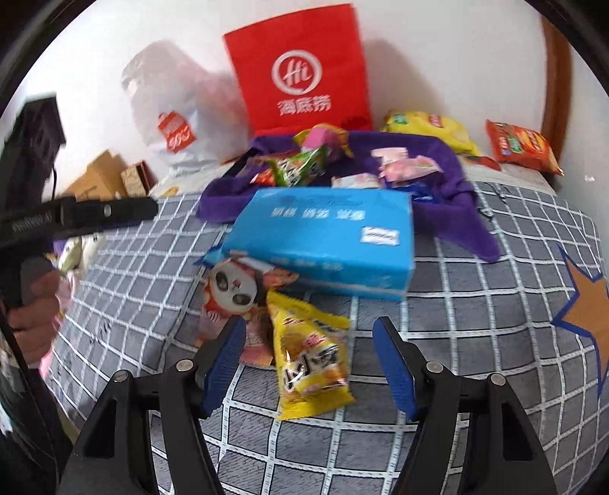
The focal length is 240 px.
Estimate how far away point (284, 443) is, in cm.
12.6
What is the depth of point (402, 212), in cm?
17.5
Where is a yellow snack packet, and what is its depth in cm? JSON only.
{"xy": [309, 337], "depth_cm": 13.3}
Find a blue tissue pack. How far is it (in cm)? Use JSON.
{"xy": [347, 241], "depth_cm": 16.5}
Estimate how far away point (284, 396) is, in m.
0.130
